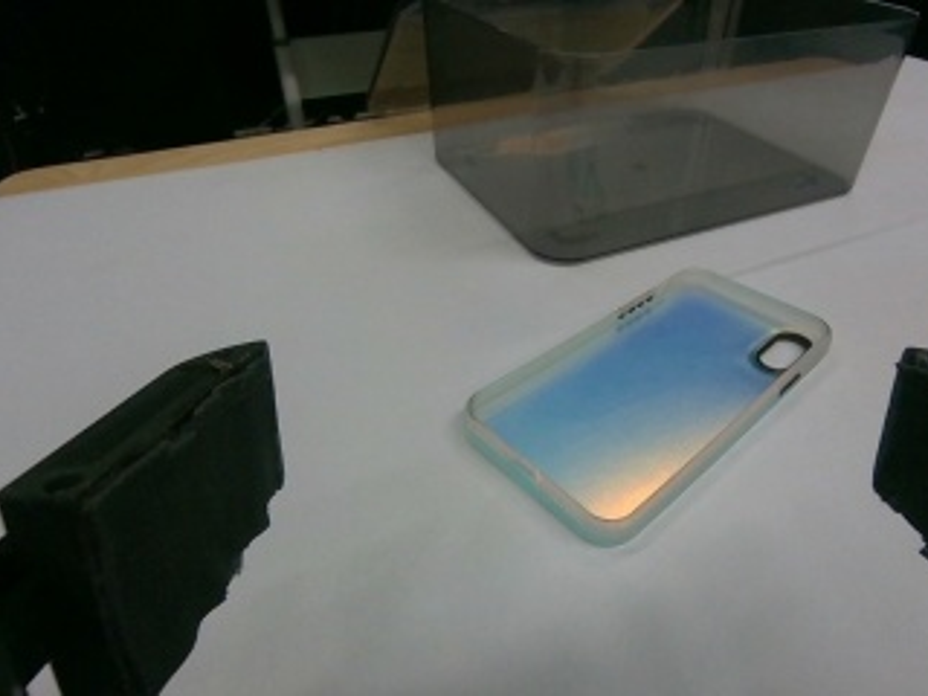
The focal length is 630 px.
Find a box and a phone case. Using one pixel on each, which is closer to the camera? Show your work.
Box: at (648, 120), depth ≈ 27.8 cm
Phone case: at (616, 416), depth ≈ 22.9 cm
Compare the depths: 22.9 < 27.8
Closer: phone case
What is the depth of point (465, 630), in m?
0.17
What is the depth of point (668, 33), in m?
0.45
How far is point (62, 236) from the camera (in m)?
0.32
